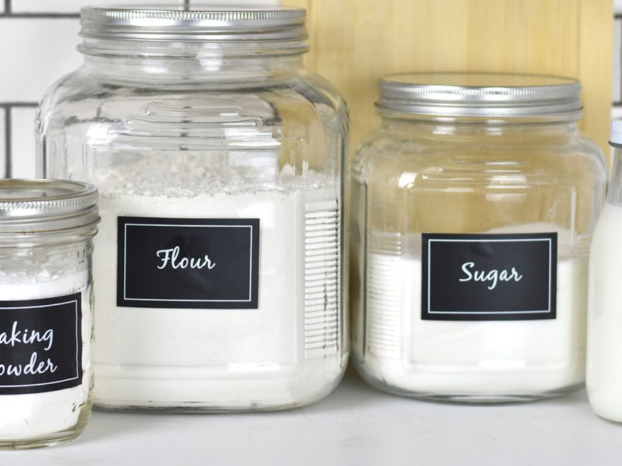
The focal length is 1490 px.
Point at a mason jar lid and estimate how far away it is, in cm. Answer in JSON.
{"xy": [193, 24], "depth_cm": 83.7}
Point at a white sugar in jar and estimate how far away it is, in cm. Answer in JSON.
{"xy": [474, 237], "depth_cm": 85.9}
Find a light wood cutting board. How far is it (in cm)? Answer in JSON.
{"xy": [456, 25], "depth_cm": 98.0}
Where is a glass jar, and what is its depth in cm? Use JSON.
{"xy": [206, 205], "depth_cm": 83.7}
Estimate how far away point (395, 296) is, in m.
0.878
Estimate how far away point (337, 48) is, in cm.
97.9
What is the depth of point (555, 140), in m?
0.881
